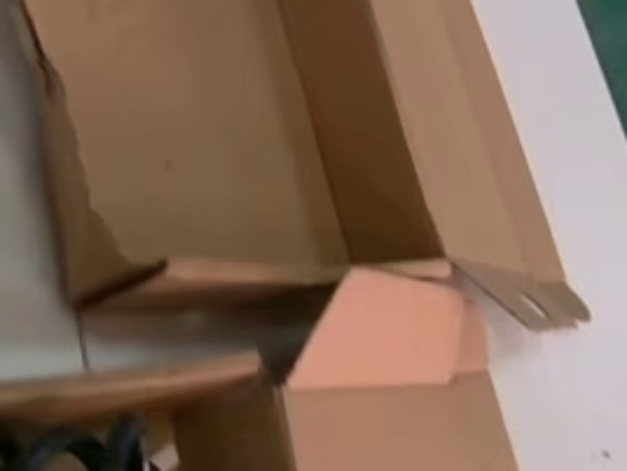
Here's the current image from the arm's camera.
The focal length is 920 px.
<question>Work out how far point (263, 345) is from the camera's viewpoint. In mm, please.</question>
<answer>Approx. 386 millimetres.</answer>
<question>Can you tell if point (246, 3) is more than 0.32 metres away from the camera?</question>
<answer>Yes.</answer>
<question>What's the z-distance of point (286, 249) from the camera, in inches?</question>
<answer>Approx. 16.5 inches.</answer>
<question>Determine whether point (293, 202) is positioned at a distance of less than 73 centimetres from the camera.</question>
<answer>Yes.</answer>
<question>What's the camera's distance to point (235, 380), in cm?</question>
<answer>Approx. 31.2 centimetres.</answer>
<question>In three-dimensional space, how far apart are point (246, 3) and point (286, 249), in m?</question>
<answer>Approx. 0.131 metres.</answer>
